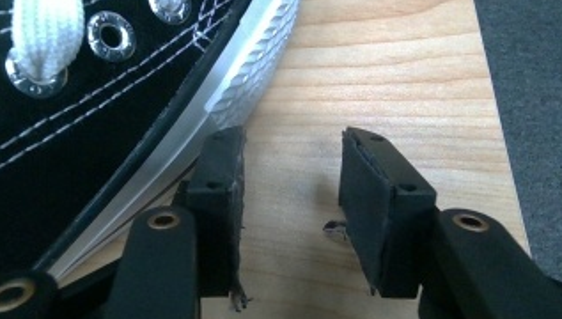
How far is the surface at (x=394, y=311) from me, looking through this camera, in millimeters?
It's about 107 millimeters away.

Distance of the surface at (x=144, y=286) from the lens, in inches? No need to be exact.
Close to 2 inches.

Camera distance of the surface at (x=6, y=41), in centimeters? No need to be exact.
Approximately 6 centimeters.

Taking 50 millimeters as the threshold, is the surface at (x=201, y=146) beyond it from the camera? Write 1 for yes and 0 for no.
1

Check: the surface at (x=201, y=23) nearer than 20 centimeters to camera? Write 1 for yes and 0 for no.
1

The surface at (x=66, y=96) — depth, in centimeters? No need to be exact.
Maybe 7 centimeters.

